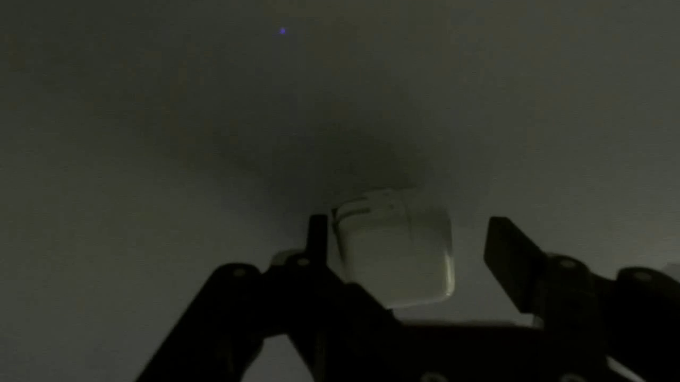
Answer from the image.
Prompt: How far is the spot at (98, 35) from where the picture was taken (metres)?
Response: 0.151 m.

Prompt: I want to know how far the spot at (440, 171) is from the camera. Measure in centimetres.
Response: 17.7 cm.

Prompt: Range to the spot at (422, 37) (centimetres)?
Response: 15.7 cm.

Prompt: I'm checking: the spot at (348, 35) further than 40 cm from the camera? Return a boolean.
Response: False

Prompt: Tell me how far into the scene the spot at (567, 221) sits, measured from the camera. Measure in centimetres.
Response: 19.0 cm.

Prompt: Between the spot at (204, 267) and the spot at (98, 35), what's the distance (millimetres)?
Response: 108 mm.

